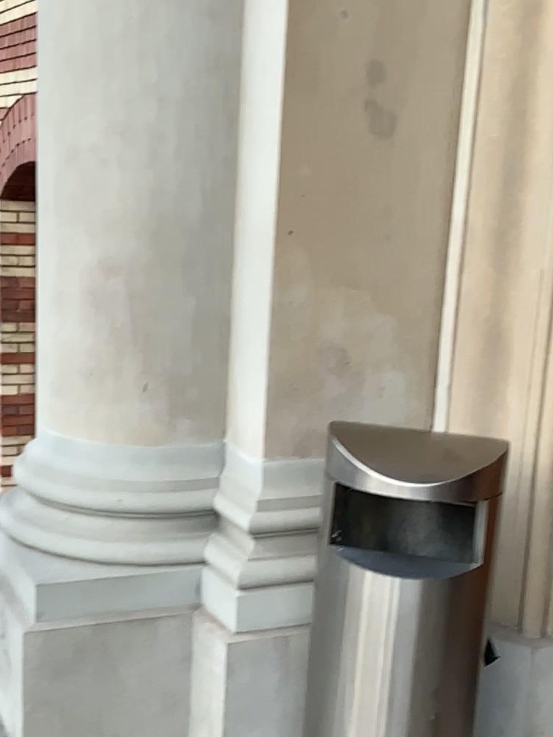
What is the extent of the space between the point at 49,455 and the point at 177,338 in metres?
0.47

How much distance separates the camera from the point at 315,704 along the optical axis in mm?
2892

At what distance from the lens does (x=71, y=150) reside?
296 cm

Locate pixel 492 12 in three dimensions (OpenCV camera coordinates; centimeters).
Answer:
(50, -82, 278)

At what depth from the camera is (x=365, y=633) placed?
245cm

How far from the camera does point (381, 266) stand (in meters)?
2.96

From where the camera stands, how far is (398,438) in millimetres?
2482

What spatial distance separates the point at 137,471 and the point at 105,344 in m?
0.33

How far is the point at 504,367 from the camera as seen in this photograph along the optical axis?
113 inches

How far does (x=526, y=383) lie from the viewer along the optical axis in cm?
282

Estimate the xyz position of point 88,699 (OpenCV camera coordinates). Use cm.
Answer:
(-47, 82, 290)

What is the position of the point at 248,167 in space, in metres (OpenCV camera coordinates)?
(-0.07, -0.49, 2.89)

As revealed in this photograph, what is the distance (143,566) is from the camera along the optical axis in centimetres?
295

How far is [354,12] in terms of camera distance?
2.82m
